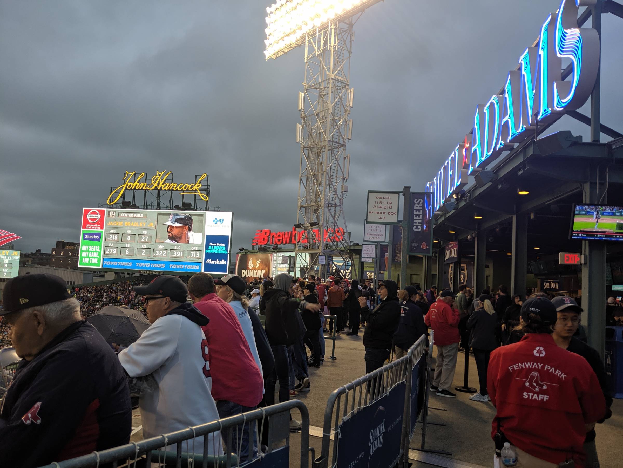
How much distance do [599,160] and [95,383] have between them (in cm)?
1034

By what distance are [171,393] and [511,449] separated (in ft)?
6.95

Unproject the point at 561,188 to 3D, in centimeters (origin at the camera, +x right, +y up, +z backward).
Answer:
(632, 114, -1170)

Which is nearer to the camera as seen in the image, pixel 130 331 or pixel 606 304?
pixel 130 331

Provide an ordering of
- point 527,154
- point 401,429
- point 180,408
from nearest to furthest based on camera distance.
point 180,408 < point 401,429 < point 527,154

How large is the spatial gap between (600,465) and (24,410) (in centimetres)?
596

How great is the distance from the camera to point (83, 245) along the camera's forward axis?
33.5 metres

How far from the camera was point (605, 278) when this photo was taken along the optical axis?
374 inches

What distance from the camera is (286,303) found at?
6426 mm

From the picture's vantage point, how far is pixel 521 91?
1052 cm

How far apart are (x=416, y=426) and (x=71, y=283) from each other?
54.8 metres

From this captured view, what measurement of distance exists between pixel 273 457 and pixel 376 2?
37878 mm

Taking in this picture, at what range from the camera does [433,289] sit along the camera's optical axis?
23938 millimetres

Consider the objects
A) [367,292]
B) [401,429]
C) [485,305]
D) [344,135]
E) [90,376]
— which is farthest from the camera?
[344,135]

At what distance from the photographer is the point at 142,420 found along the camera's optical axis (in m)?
2.58

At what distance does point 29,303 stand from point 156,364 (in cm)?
82

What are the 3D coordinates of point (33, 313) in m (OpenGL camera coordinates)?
(-1.16, -0.33, -1.92)

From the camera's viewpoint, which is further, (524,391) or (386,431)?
(386,431)

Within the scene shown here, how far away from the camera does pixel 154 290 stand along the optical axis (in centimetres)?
286

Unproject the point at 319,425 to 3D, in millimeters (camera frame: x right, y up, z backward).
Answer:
(107, -2513, -6066)

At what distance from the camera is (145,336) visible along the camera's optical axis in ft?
8.41

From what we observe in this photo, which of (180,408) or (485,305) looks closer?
(180,408)

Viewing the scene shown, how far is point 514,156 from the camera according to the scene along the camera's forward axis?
35.2 ft
